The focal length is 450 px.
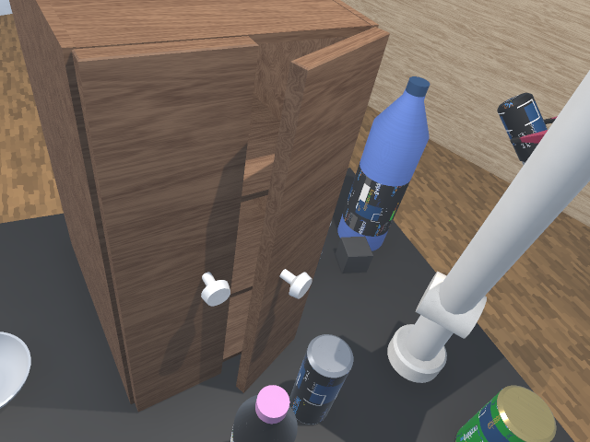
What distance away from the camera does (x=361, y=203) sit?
29.29 inches

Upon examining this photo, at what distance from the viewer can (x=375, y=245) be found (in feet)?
2.642

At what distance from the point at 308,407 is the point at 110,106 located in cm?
41.8

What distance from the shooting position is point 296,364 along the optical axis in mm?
626

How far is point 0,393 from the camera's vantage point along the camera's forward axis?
1.734 ft

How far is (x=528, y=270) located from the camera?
2.148 meters

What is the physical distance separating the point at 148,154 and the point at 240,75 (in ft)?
0.267

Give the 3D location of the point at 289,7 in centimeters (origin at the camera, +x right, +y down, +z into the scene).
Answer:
(-0.4, -16.8, 35.0)

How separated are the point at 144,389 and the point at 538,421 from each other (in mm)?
443

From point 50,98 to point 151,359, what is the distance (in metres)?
0.278

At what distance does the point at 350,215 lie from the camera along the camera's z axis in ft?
2.548

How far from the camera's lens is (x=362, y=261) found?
0.748 metres

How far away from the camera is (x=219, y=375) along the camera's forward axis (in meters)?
0.596

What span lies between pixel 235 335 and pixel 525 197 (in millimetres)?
424

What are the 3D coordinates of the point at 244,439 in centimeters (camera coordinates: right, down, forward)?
(-4.7, 20.5, 41.7)

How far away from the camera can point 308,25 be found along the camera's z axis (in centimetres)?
33.0

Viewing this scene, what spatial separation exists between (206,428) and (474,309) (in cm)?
35.6

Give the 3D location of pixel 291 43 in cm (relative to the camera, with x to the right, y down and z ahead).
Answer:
(-0.3, -17.9, 44.8)
